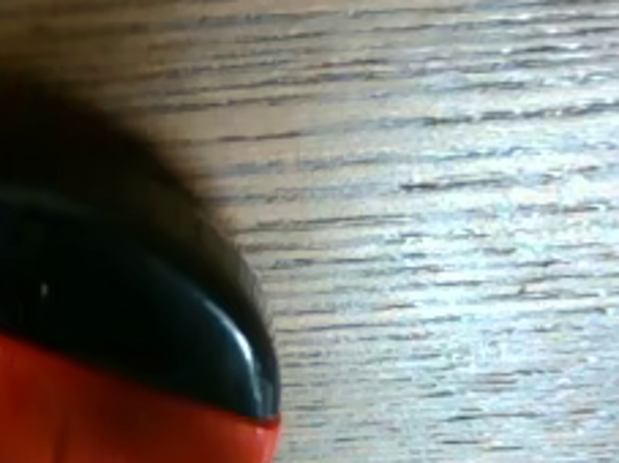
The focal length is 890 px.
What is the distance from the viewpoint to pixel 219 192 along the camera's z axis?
0.08 metres

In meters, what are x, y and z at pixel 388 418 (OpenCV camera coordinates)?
(0.007, 0.019, 0.095)

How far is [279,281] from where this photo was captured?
0.270ft

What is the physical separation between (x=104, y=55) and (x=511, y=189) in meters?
0.04

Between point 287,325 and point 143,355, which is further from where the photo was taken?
point 287,325

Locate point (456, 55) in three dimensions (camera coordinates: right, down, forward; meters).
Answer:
(0.011, -0.014, 0.073)

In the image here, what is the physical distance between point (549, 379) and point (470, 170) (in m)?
0.03

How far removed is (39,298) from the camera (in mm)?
61

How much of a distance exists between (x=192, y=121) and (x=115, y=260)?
1.5cm

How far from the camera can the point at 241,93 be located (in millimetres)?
71

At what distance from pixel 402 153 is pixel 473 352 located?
2.4cm

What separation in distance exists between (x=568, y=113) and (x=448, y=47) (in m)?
0.01

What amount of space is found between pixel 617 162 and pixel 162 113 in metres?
0.04

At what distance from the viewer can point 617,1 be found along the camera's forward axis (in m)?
0.07

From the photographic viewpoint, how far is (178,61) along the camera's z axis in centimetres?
6.8

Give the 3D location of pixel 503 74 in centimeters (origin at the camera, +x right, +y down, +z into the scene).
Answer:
(1.5, -1.2, 7.5)

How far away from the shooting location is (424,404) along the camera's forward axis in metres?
0.10

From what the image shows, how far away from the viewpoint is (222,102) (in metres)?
0.07

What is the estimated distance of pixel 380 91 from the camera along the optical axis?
0.07m

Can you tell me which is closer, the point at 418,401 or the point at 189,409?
the point at 189,409

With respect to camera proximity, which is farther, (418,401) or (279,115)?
(418,401)
